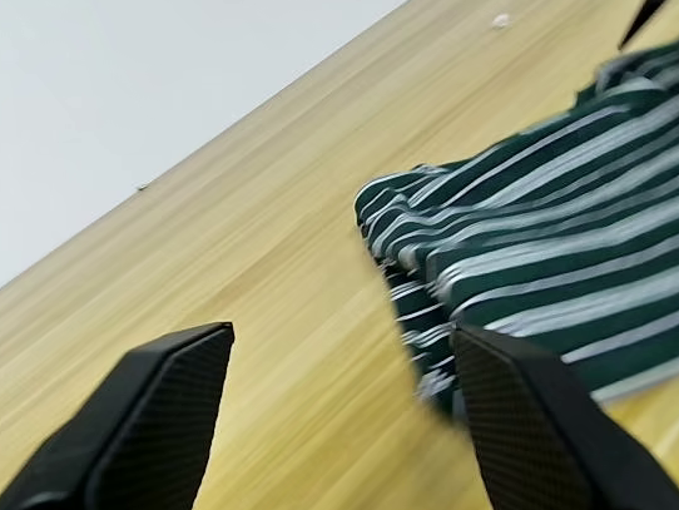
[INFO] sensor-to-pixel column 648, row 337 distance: 0.146 m
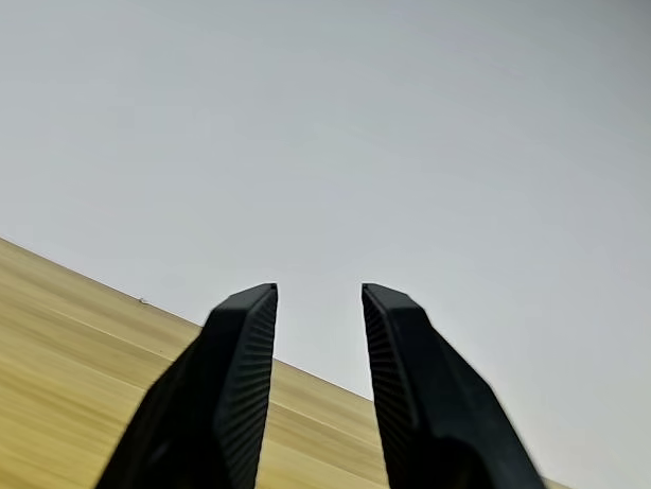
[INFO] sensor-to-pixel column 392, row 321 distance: 0.068 m
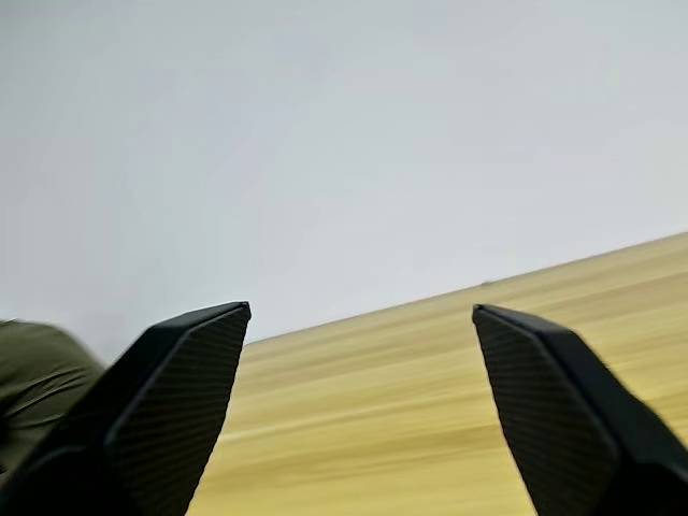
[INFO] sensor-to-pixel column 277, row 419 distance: 0.440 m
